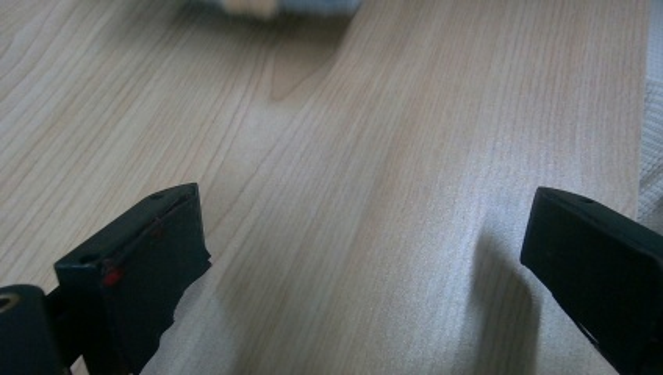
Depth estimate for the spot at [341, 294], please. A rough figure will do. About 10 cm
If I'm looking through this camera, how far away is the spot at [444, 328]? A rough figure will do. About 10 cm
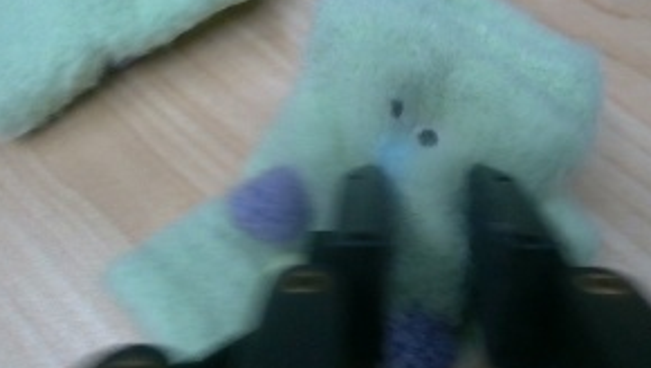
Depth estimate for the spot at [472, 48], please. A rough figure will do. About 9 cm
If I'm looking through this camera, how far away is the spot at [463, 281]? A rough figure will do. About 8 cm
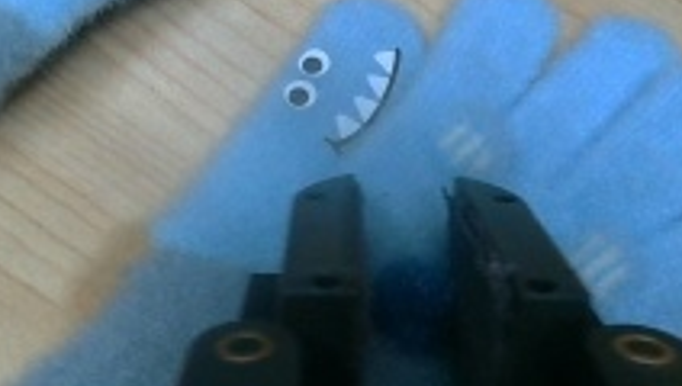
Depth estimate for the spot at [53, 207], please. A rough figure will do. About 12 cm
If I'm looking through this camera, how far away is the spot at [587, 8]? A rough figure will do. About 14 cm
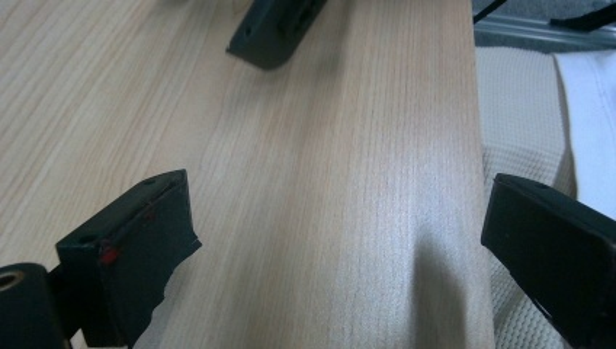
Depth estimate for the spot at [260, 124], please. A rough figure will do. About 14 cm
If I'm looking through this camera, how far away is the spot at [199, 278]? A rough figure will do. About 11 cm
